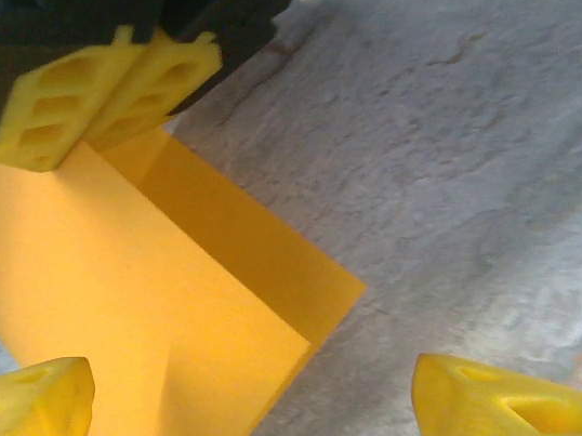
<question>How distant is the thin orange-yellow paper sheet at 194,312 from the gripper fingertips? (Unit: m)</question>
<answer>0.02m</answer>
